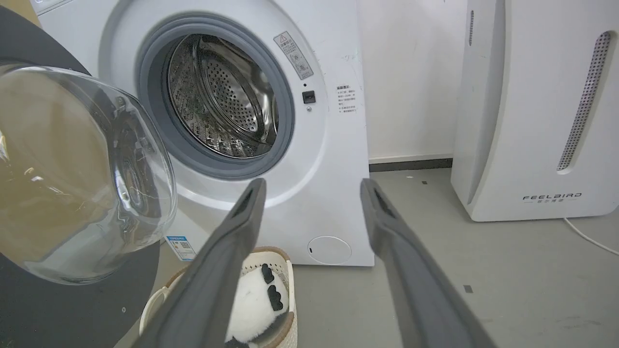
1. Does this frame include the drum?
yep
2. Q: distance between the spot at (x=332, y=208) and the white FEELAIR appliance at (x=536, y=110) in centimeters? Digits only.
49.1
